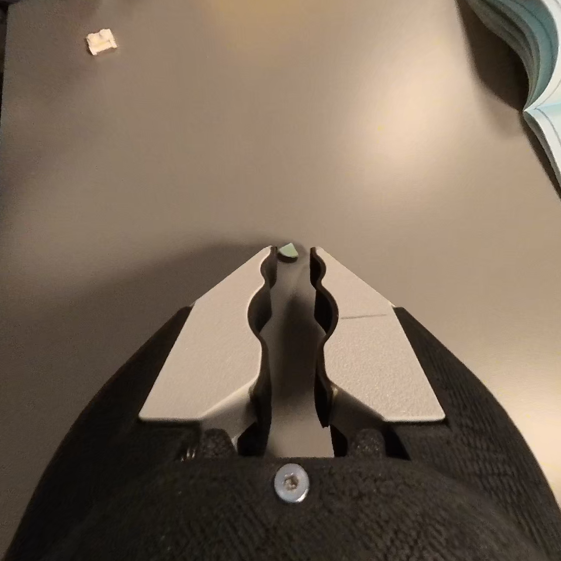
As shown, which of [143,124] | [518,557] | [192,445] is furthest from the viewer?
[143,124]

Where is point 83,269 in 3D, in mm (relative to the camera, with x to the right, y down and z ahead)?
(-105, -6, 166)

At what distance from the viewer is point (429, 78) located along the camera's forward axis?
0.179m

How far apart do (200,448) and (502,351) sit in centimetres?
14.8

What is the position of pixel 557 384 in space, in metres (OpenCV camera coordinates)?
(0.132, 0.049, 0.136)

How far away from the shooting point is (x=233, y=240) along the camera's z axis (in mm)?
164

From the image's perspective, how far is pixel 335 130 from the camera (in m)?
0.175

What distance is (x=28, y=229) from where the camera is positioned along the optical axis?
6.81 inches

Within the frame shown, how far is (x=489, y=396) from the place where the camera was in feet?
0.219

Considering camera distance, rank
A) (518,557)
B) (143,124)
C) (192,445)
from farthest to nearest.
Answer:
(143,124)
(192,445)
(518,557)

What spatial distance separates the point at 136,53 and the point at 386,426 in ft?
0.828

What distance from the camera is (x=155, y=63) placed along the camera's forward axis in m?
0.194

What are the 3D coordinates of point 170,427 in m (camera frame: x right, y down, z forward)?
(-0.023, 0.031, 0.065)

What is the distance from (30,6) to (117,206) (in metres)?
0.173

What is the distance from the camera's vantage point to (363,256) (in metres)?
0.157

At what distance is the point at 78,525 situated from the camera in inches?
2.00

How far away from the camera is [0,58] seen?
24.0 centimetres

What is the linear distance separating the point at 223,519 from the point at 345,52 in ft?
0.776

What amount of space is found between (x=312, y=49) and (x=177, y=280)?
0.556ft

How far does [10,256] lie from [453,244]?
9.45 inches

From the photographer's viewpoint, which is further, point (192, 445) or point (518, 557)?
point (192, 445)

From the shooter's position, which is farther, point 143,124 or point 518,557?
point 143,124

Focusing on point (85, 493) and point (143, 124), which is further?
point (143, 124)
